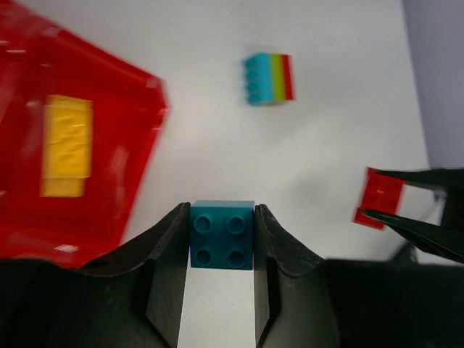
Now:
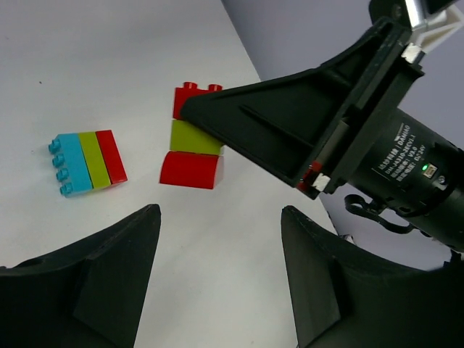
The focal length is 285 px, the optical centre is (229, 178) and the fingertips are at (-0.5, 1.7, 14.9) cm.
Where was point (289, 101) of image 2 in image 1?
out of view
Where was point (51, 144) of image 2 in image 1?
[248, 59]
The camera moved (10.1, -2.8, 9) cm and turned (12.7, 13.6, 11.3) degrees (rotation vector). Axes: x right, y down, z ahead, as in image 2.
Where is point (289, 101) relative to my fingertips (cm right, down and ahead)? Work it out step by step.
Match in image 1: out of view, so can't triangulate
Depth by eye ≈ 15.9 cm
Right of the camera = (x − centre x) × depth / focal length = (289 − 229) × 15.9 / 285 = 3.3 cm
Down from the camera = (y − centre y) × depth / focal length = (101 − 178) × 15.9 / 285 = -4.3 cm
From the fingertips = (right, down, depth) − fingertips = (3.3, -4.3, 15.9) − (-0.5, 1.7, 14.9) = (3.8, -6.0, 1.0) cm
Would the fingertips close on that exact spot? no
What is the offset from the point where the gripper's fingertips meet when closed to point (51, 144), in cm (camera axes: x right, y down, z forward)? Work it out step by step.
Match in image 1: (248, 59)
Lens distortion: small
Without the rotation = (248, 59) rotated by (-12.7, -13.6, -11.3) degrees = (164, 131)
Disparity in x = 164 − 51 = 113 px
Pixels from centre = 164 − 229 = -65 px
Depth = (focal length × move right − pixels from centre × move ahead) / disparity = (285 × 10.1 − (-65) × 9) / 113 = (2878.5 − (-585)) / 113 = 3463.5 / 113 = 30.7 cm
Right of the camera ≈ -19.5 cm
Down from the camera ≈ -3.7 cm
From the fingertips = (right, down, depth) − fingertips = (-19.5, -3.7, 30.7) − (-0.5, 1.7, 14.9) = (-19.0, -5.4, 15.8) cm
Would the fingertips close on that exact spot? no
